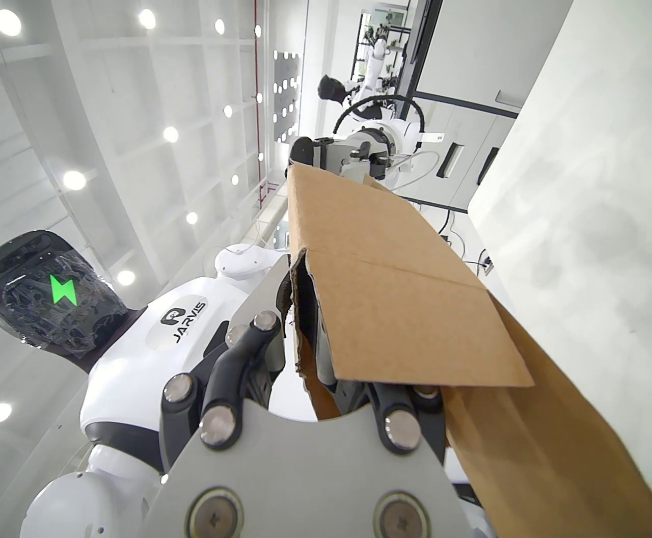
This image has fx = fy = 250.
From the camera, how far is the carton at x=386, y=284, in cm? 8.9
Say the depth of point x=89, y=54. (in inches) 104.2
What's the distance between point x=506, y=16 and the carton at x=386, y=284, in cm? 88.8
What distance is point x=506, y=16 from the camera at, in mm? 537
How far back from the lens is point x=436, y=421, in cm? 6.4
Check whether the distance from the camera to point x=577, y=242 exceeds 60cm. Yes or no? No.
